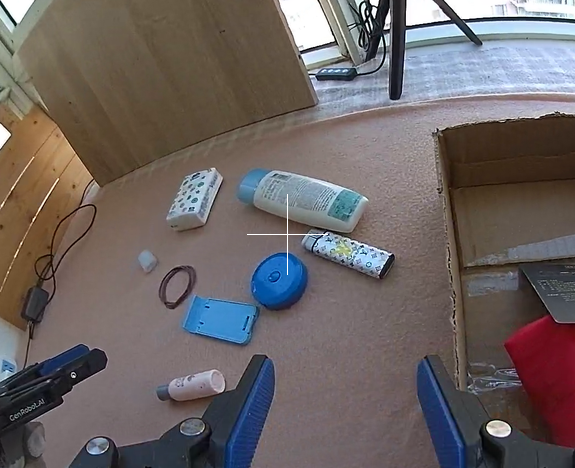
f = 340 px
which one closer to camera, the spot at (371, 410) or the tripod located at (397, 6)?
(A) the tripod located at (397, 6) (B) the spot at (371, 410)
(B)
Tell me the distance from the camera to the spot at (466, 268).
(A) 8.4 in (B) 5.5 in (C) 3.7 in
(A)
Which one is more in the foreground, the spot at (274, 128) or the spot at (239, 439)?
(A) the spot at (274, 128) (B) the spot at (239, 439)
(B)
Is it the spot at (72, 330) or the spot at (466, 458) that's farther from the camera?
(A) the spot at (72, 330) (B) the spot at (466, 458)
(A)
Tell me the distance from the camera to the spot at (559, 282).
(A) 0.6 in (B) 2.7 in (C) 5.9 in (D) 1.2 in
(C)
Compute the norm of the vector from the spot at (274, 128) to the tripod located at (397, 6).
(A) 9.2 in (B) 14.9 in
(A)
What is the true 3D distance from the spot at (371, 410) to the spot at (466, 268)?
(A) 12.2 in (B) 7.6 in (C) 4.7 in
(C)
